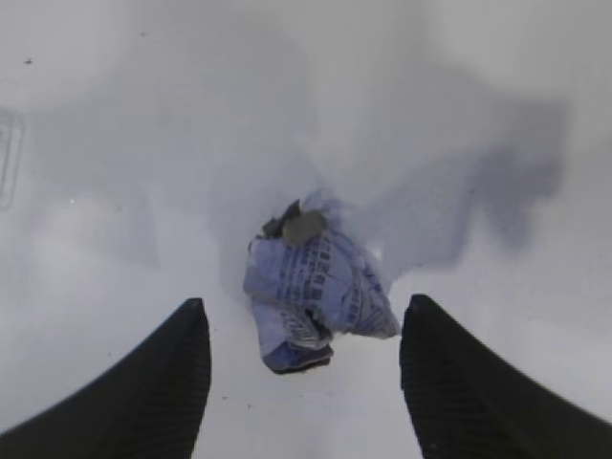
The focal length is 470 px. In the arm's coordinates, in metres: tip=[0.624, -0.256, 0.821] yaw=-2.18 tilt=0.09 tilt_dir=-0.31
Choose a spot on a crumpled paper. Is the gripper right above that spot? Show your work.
Crumpled paper: at (316, 288)
Going straight down, the gripper lands at: (303, 308)
Offset right in the picture ≈ 0.003 m
Offset up in the picture ≈ 0.005 m
Picture right, in the arm's axes = (cos(yaw), sin(yaw)) = (cos(-2.18), sin(-2.18)) = (-0.572, -0.820)
Picture up, in the arm's axes = (-sin(yaw), cos(yaw)) = (0.820, -0.572)
Move = offset right * picture right + offset up * picture up = 0.003 * (-0.572, -0.820) + 0.005 * (0.820, -0.572) = (0.002, -0.005) m
New position = tip + move = (0.624, -0.256) + (0.002, -0.005) = (0.626, -0.261) m
Distance to move = sqrt(0.002^2 + (-0.005)^2) = 0.005 m
Lined up (within 0.02 m)? 0.005 < 0.02, so yes
